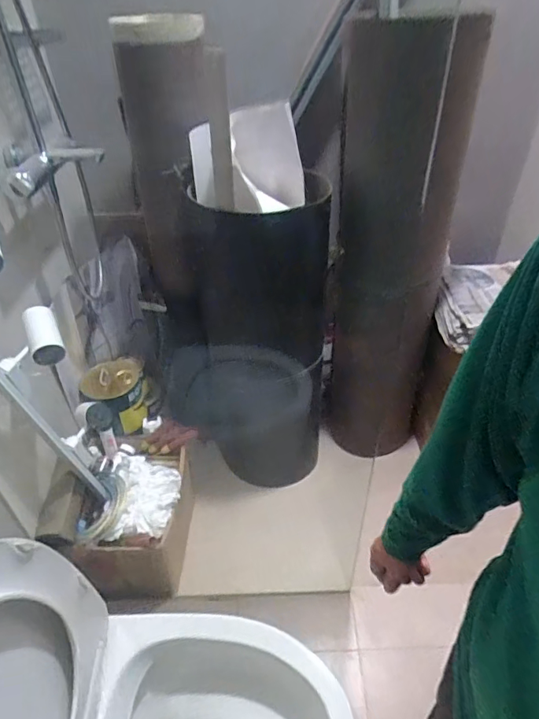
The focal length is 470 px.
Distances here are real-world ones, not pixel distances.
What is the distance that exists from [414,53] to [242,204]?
0.614 metres

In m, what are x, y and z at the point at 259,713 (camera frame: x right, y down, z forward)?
(-0.018, 0.619, 0.811)

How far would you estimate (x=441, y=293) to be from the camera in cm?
138.4

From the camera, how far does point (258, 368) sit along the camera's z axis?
4.614ft

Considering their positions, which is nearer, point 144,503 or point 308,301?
point 144,503

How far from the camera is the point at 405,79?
1275 millimetres

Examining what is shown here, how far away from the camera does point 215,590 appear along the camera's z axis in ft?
4.189

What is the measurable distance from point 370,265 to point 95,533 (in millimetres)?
1030

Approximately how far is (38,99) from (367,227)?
97.9 cm

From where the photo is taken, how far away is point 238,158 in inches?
40.72

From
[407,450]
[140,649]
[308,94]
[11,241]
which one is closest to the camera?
[140,649]

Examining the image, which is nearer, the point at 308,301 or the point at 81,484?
the point at 81,484

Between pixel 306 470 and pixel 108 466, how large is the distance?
2.143 feet

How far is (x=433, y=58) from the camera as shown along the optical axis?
51.11 inches

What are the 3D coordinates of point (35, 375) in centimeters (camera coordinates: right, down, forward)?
(-51.0, 3.6, 103.0)

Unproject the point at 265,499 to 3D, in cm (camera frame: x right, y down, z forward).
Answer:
(-1.3, 47.3, 157.7)

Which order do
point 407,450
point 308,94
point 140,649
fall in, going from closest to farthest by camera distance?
1. point 140,649
2. point 308,94
3. point 407,450

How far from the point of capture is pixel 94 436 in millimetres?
1388

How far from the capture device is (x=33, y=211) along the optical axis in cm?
108.2

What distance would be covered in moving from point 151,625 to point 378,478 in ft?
3.241

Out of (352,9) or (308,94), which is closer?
(352,9)

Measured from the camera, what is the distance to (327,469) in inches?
64.58

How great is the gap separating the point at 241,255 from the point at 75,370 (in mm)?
660
